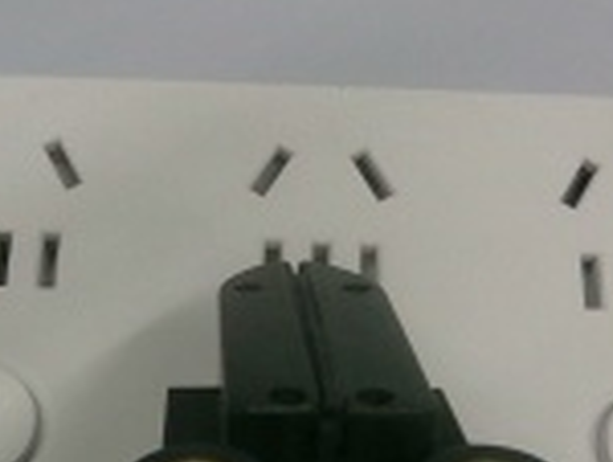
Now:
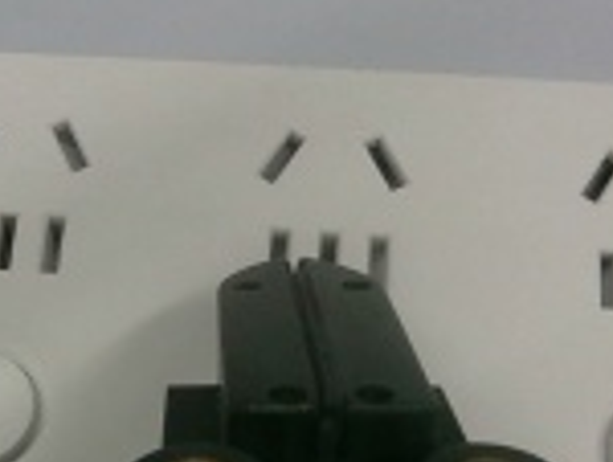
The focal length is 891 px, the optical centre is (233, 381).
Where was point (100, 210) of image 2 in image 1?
[94, 226]
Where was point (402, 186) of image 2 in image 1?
[389, 196]
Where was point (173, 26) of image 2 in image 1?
[153, 51]
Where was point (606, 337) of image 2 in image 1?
[592, 336]
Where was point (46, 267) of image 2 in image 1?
[43, 283]
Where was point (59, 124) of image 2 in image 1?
[51, 144]
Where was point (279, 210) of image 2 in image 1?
[271, 222]
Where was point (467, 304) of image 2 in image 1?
[457, 308]
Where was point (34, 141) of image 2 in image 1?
[27, 160]
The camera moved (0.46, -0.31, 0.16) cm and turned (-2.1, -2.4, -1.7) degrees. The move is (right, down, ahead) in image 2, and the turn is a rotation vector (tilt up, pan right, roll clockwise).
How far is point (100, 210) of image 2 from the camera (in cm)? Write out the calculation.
Same point in image 1: (94, 226)
Lens distortion: small
Corrected for the turn = (94, 226) rotated by (2.1, 2.4, 1.7) degrees = (136, 190)
Parallax in x = 136 − 100 = 36 px
Pixels from centre = 136 − 233 = -97 px
Depth = (focal length × move right − pixels from centre × move ahead) ÷ parallax = (891 × 0.46 − (-97) × 0.16) ÷ 36 = (409.86 − (-15.52)) ÷ 36 = 425.38 ÷ 36 = 11.8 cm
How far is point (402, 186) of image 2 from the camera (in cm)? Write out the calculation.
Same point in image 1: (389, 196)
Lens distortion: small
Corrected for the turn = (389, 196) rotated by (2.1, 2.4, 1.7) degrees = (435, 165)
Parallax in x = 435 − 402 = 33 px
Pixels from centre = 435 − 233 = 202 px
Depth = (focal length × move right − pixels from centre × move ahead) ÷ parallax = (891 × 0.46 − 202 × 0.16) ÷ 33 = (409.86 − 32.32) ÷ 33 = 377.54 ÷ 33 = 11.4 cm
